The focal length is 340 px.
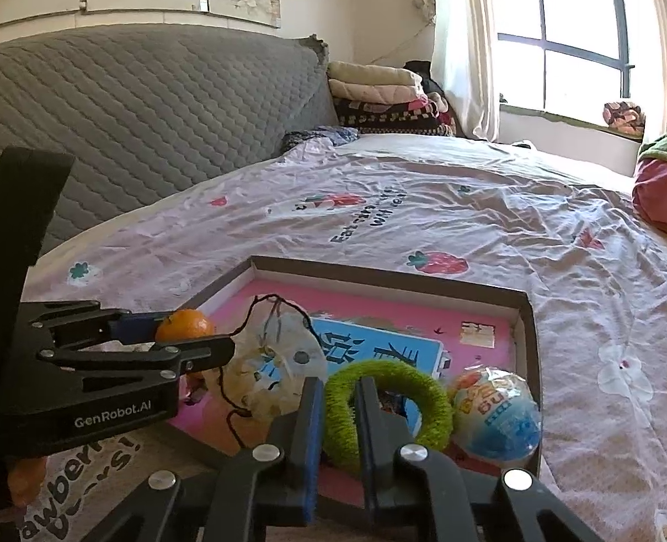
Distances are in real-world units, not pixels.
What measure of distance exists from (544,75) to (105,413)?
3.65 m

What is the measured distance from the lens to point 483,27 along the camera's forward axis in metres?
1.83

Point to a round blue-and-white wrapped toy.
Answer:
[496, 414]

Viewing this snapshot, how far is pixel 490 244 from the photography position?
1.435 ft

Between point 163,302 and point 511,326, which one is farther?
point 163,302

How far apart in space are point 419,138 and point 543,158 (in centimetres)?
58.6

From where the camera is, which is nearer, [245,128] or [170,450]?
[170,450]

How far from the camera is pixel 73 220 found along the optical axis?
1.986 ft

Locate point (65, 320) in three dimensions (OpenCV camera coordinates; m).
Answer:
(-0.150, 0.024, 0.144)

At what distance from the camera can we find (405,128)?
1744mm

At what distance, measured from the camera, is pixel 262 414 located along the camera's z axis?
0.607ft

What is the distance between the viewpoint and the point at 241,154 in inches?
44.33

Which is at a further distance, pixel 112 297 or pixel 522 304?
pixel 112 297

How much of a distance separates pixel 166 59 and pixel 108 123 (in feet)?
0.99

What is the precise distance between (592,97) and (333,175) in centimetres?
321.4

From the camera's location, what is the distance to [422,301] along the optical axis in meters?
0.32

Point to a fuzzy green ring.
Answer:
(400, 381)

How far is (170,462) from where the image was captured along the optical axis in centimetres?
18.1

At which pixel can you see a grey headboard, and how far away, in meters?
(124, 124), 0.703 meters

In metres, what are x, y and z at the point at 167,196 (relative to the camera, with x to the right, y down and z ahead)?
(-0.466, -0.218, 0.862)
